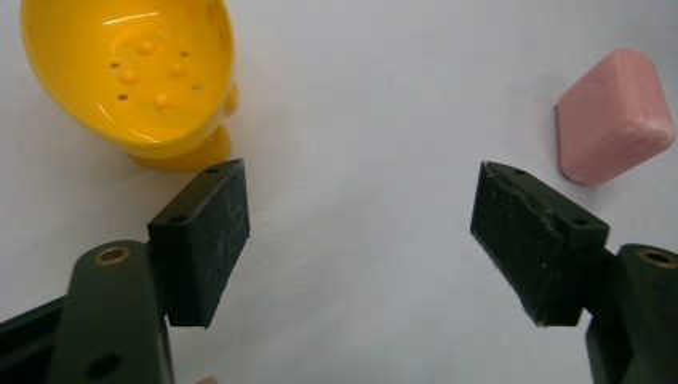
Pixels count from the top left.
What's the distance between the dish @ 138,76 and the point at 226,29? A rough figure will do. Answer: Roughly 5 centimeters.
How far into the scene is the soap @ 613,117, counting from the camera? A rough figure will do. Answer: 19 centimeters from the camera.
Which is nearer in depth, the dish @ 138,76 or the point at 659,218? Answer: the dish @ 138,76
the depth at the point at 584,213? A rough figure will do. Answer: Looks like 8 centimeters.
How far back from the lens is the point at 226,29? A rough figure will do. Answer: It's roughly 15 centimeters from the lens.
